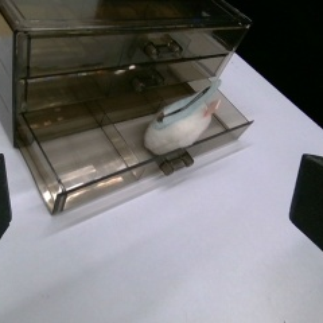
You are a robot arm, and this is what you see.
### how long is the thing, the small white plush toy near (180, 124)
around 7.3cm

### For a two-finger grasp, how wide is the small white plush toy near (180, 124)?
around 3.9cm

### Tell me the distance between the camera and the small white plush toy near (180, 124).
around 24.4cm

